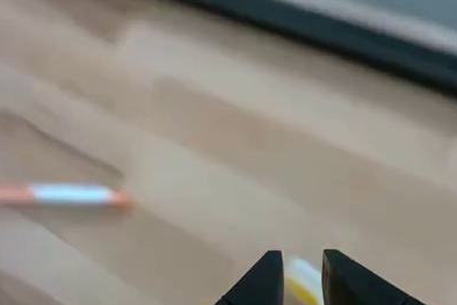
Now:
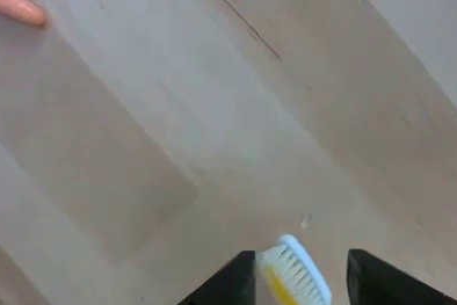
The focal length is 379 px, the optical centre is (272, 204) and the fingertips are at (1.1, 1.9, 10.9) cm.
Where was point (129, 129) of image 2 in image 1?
[189, 241]
